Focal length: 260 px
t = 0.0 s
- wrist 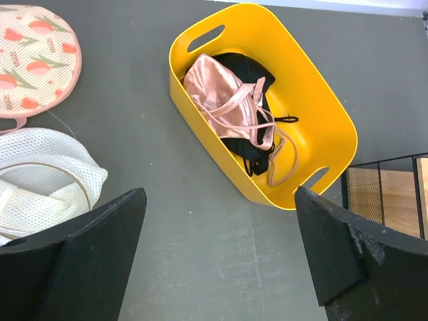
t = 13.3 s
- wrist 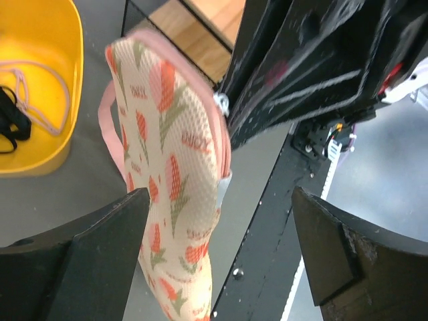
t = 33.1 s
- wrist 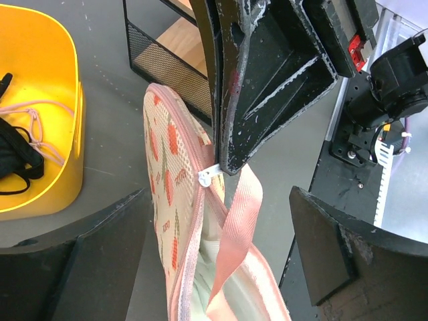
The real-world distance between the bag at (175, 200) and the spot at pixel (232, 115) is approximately 8 cm.
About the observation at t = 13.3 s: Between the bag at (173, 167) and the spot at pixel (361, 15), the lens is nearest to the spot at pixel (361, 15).
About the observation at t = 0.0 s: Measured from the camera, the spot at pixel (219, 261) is 45 cm away.
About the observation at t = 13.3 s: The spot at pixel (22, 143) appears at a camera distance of 32 cm.
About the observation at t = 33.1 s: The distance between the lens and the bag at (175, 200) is 19 cm.
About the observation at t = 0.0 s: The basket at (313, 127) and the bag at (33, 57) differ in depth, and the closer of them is the bag.
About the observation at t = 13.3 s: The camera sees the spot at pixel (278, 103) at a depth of 13 cm.
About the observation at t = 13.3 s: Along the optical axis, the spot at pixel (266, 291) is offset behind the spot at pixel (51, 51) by 7 cm.
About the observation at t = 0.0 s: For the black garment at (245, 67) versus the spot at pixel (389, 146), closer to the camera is the black garment at (245, 67).
